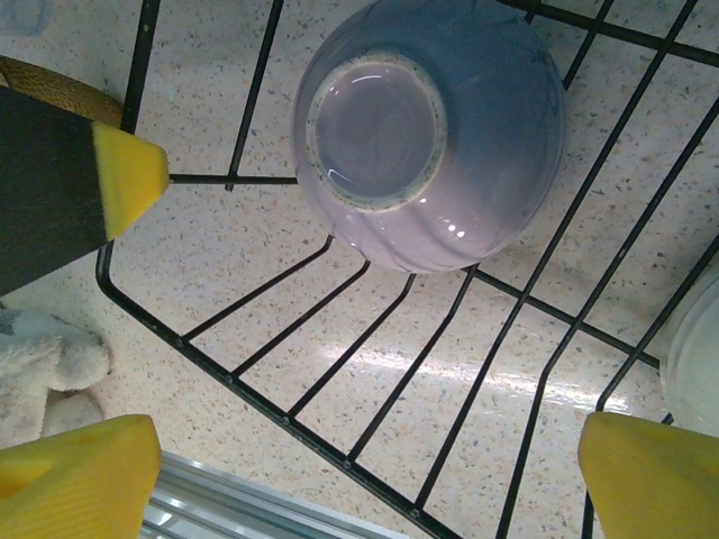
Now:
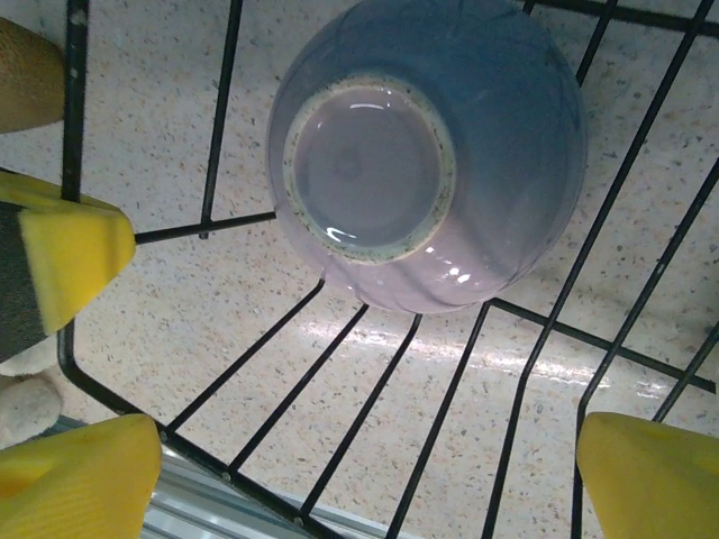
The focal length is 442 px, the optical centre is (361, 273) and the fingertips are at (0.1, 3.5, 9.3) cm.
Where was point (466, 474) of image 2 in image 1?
[479, 483]
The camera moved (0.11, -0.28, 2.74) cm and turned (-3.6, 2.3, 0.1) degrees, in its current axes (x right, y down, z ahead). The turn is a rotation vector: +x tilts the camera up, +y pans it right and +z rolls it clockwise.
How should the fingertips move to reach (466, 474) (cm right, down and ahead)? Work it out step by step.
Same point in image 1: (479, 483)
Lens distortion: small
Without the rotation = (479, 483) rotated by (3.6, -2.3, -0.1) degrees = (458, 448)
Disparity in y = 448 − 474 = -26 px
Pixels from centre = 448 − 273 = 175 px
Depth = (focal length × move down − pixels from centre × move ahead) / disparity = (442 × (-0.28) − 175 × 2.74) / (-26) = (-123.76 − 479.5) / (-26) = -603.26 / (-26) = 23.2 cm
Right of the camera = (x − centre x) × depth / focal length = (466 − 361) × 23.2 / 442 = 5.5 cm
Down from the camera = (y − centre y) × depth / focal length = (474 − 273) × 23.2 / 442 = 10.6 cm
From the fingertips = (right, down, depth) − fingertips = (5.5, 10.6, 23.2) − (0.1, 3.5, 9.3) = (5.4, 7.1, 13.9) cm
Would closing now pinch that exact spot? no
